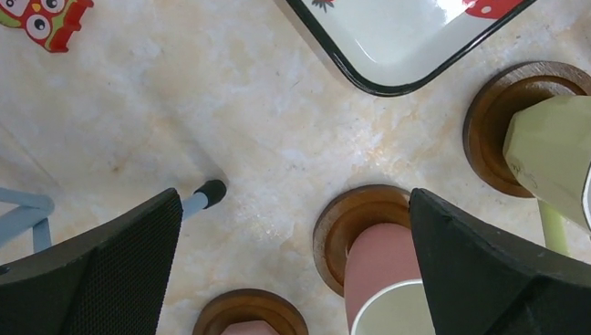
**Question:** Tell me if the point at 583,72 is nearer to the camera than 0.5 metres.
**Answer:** Yes.

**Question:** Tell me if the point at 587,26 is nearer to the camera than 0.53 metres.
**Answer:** Yes.

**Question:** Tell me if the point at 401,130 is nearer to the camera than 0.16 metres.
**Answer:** No.

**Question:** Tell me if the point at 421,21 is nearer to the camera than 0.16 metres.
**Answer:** No.

